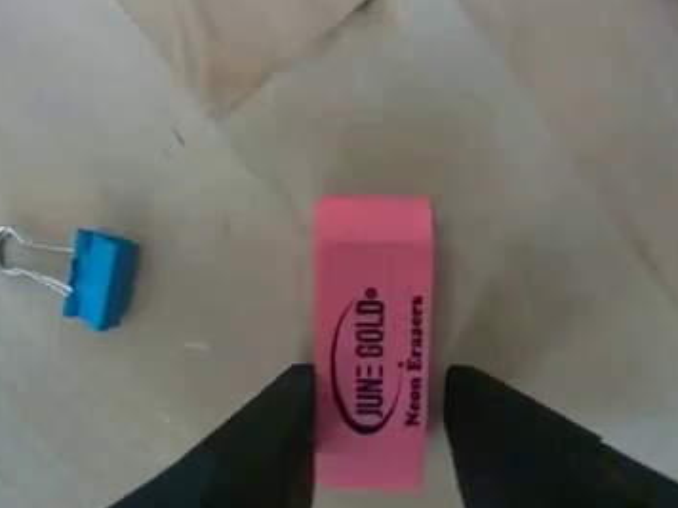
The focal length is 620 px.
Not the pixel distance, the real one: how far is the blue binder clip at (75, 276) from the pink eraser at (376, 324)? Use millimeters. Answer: 52
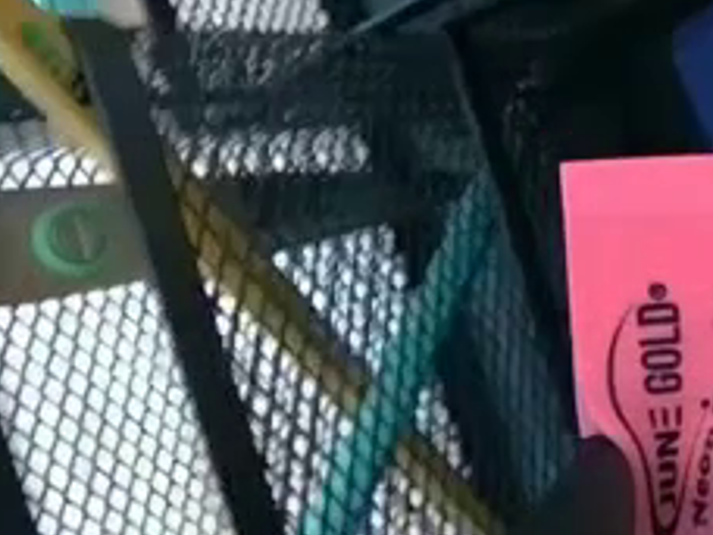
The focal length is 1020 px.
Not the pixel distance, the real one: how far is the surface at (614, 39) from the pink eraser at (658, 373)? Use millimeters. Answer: 90
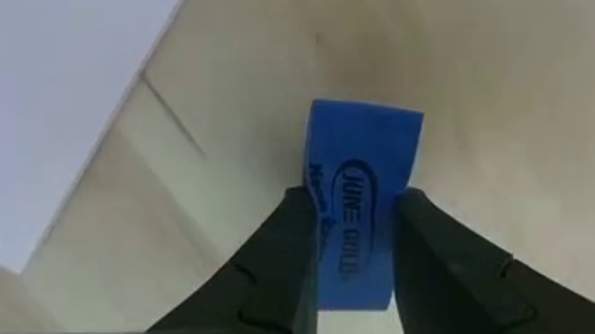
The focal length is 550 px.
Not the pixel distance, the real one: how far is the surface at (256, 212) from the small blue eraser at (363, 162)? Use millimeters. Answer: 29
